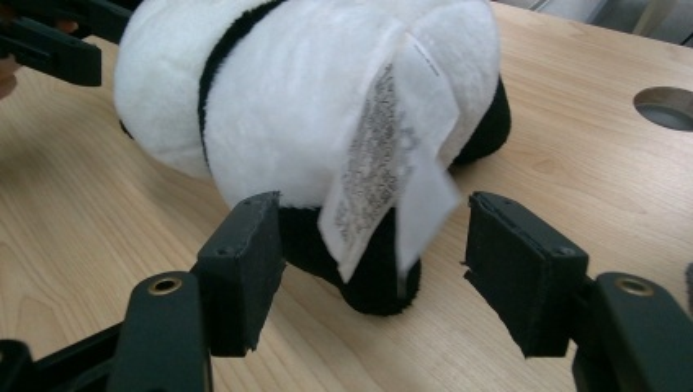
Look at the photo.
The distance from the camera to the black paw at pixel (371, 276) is 16.3 cm.
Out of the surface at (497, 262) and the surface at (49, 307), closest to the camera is the surface at (497, 262).
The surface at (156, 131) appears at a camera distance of 18.5 cm.
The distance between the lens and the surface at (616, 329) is 5.6 cm.
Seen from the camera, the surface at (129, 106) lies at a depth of 18.7 cm.
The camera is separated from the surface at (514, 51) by 31.2 cm.
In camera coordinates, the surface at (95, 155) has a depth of 29.3 cm.
